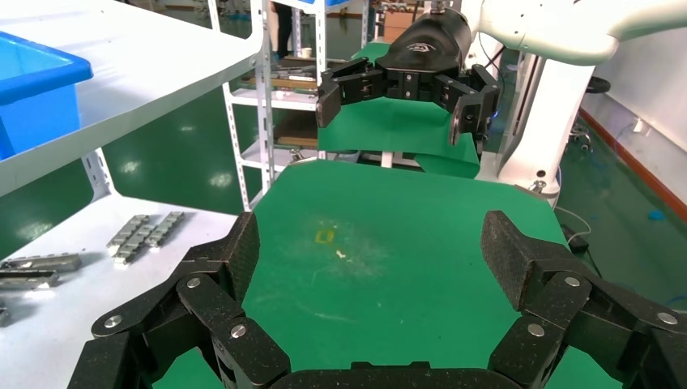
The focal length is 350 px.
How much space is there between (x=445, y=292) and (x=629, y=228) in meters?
2.203

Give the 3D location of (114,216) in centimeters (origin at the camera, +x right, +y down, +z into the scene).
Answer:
(-53.8, 4.2, 81.9)

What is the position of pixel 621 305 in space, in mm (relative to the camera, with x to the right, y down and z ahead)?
(76, 29, 96)

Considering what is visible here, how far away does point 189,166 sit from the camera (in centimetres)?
241.5

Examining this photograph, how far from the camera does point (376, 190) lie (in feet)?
2.476

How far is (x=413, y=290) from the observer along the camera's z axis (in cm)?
52.9

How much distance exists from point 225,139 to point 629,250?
9.013ft

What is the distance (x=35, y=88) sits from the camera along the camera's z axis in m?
0.255

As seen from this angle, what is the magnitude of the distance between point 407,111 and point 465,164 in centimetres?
31.2

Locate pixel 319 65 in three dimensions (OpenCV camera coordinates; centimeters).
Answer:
(-10.1, -54.2, 142.6)

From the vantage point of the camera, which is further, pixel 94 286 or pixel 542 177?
pixel 542 177

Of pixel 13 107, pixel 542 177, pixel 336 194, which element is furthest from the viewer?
pixel 542 177

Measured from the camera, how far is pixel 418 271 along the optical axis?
56.3cm

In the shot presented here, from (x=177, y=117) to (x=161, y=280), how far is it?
2.827m

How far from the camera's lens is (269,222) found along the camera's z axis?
25.09 inches

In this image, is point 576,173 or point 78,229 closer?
point 78,229

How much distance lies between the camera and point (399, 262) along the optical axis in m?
0.576

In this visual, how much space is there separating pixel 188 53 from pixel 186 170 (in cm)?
197.7

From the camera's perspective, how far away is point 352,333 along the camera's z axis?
1.516ft

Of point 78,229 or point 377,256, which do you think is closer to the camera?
point 377,256

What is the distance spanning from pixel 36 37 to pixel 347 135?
3.493 feet

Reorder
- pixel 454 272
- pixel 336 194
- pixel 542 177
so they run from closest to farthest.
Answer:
pixel 454 272, pixel 336 194, pixel 542 177

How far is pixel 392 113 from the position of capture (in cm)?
138.3
